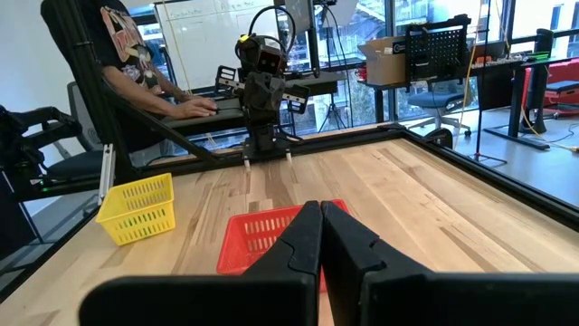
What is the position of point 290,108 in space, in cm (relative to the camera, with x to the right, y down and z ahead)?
(-0.9, -11.6, 62.4)

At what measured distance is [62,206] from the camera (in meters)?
2.84

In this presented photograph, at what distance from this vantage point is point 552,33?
281.9cm

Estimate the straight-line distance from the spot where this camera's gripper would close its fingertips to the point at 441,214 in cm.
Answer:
38.3

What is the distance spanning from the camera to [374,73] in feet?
8.08

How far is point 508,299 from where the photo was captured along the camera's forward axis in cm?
3.5

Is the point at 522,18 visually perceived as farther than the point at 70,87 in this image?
Yes

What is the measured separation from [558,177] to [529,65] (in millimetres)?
980

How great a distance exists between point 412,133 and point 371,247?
746 mm

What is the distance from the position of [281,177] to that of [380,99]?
7.459 feet

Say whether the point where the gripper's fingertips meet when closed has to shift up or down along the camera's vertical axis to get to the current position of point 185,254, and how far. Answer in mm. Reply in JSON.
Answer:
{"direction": "down", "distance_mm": 113}

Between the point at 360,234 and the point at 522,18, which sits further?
the point at 522,18

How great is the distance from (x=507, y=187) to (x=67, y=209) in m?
3.44

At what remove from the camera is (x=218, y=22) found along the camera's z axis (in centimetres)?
297.1

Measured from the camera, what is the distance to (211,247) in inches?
16.74

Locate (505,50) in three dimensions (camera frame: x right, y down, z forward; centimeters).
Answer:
(199.9, -106.8, 275.4)

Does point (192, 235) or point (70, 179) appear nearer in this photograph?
point (192, 235)

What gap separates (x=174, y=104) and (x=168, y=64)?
7.204 ft

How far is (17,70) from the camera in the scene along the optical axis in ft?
8.27

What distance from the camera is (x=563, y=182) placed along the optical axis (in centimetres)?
208.6

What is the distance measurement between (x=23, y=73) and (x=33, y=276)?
311.4 cm

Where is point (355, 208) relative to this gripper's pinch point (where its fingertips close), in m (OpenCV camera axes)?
(0.088, 0.056, 0.365)

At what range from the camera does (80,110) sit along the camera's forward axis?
7.363 feet

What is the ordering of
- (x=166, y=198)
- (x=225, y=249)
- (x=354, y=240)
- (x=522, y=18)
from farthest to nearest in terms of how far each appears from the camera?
(x=522, y=18)
(x=166, y=198)
(x=225, y=249)
(x=354, y=240)

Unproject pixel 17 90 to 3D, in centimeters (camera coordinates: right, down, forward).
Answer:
(-239.8, -62.5, 250.2)

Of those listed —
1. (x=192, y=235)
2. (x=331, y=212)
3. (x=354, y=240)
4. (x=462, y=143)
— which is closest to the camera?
(x=354, y=240)

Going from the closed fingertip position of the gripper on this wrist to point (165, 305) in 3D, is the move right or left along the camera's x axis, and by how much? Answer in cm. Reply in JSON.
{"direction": "left", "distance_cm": 2.6}
